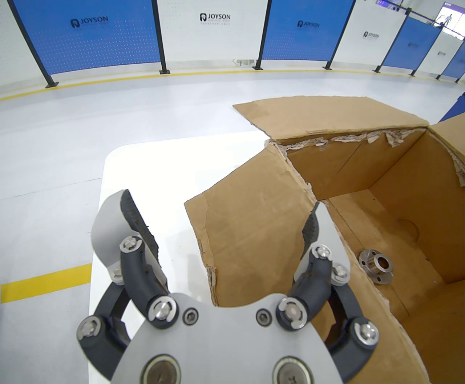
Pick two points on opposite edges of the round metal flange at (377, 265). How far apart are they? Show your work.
Physical span ≈ 5.8 cm
Edges: (365, 250), (390, 281)
Span in the image = sqrt((390 - 365)^2 + (281 - 250)^2) = 40 px
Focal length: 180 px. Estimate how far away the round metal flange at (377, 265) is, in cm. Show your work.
Depth = focal length * physical span / span in the image = 180 * 5.8 / 40 = 26.1 cm
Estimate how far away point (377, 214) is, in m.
0.34
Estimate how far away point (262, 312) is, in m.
0.06
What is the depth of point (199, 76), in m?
2.21
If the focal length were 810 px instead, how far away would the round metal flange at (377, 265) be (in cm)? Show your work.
Depth = focal length * physical span / span in the image = 810 * 5.8 / 40 = 117.5 cm
